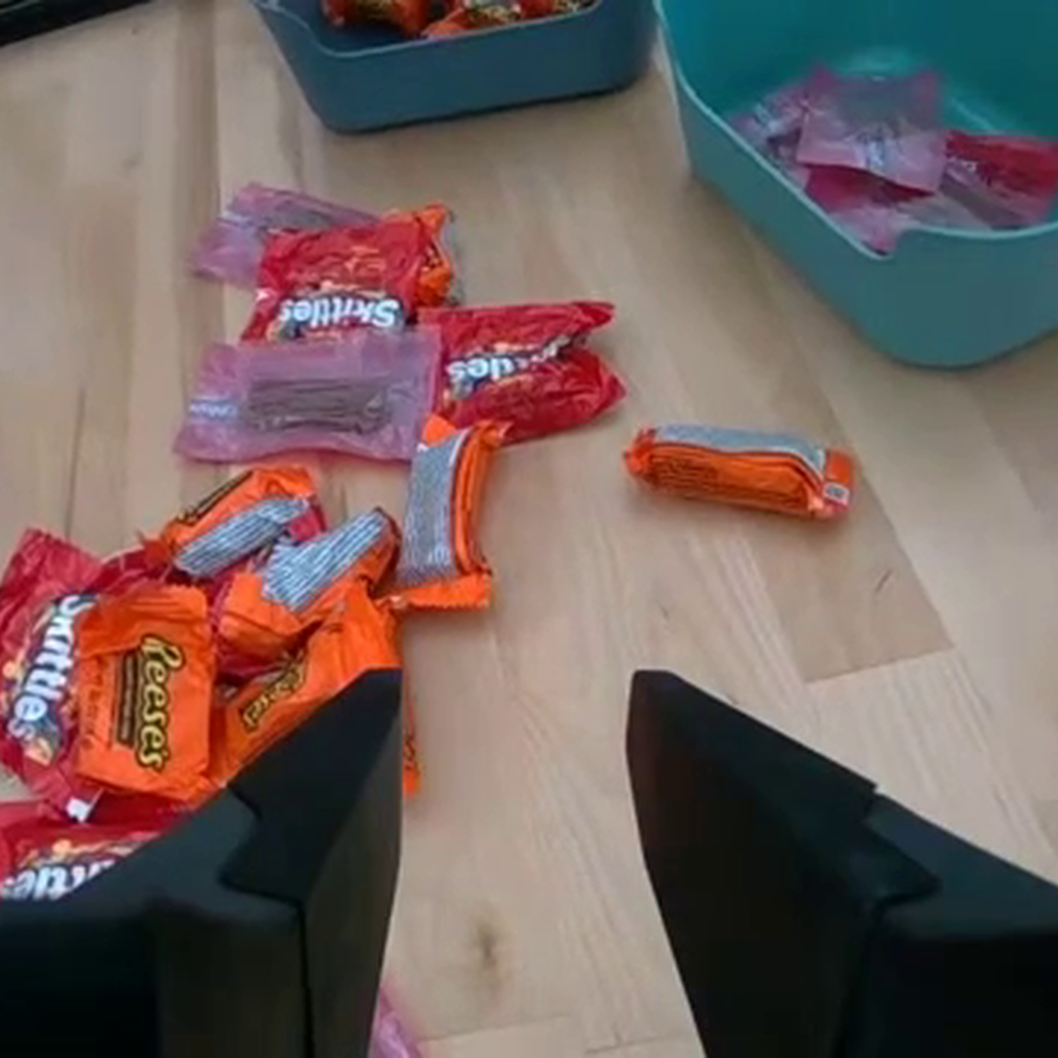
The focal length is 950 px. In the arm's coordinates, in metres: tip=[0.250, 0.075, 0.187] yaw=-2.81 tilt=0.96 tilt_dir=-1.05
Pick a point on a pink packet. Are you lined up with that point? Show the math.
Pink packet: at (324, 395)
Going straight down, the gripper lands at: (644, 965)
Gap right in the picture ~ -0.106 m
Gap up in the picture ~ 0.224 m
Picture right, in the arm's axes = (cos(yaw), sin(yaw)) = (cos(-2.81), sin(-2.81)) = (-0.946, -0.326)
Picture up, in the arm's axes = (-sin(yaw), cos(yaw)) = (0.326, -0.946)
Move = gap right * picture right + gap up * picture up = -0.106 * (-0.946, -0.326) + 0.224 * (0.326, -0.946) = (0.173, -0.177) m
Goal = tip + move = (0.250, 0.075) + (0.173, -0.177) = (0.423, -0.102) m
Length of the move = sqrt(0.173**2 + (-0.177)**2) = 0.248 m
Lined up (within 0.02 m)? 0.248 >= 0.02, so no
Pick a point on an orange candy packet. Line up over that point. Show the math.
Orange candy packet: at (742, 468)
Going straight down, the gripper lands at: (644, 965)
Gap right in the picture ~ 0.052 m
Gap up in the picture ~ 0.154 m
Picture right, in the arm's axes = (cos(yaw), sin(yaw)) = (cos(-2.81), sin(-2.81)) = (-0.946, -0.326)
Picture up, in the arm's axes = (-sin(yaw), cos(yaw)) = (0.326, -0.946)
Move = gap right * picture right + gap up * picture up = 0.052 * (-0.946, -0.326) + 0.154 * (0.326, -0.946) = (0.001, -0.163) m
Goal = tip + move = (0.250, 0.075) + (0.001, -0.163) = (0.251, -0.088) m
Length of the move = sqrt(0.001**2 + (-0.163)**2) = 0.163 m
Lined up already (within 0.02 m)? 0.163 >= 0.02, so no
